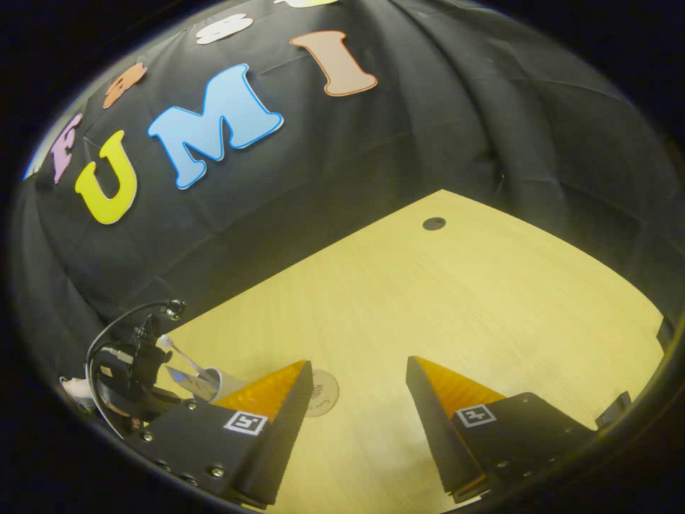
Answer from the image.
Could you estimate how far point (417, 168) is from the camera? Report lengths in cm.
60.4 centimeters

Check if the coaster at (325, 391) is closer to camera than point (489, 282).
Yep

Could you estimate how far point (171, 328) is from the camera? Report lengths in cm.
68.1 centimeters

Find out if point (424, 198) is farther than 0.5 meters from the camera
Yep

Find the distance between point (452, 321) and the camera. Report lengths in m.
0.276 meters

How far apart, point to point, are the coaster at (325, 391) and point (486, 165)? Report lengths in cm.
77.5 centimeters

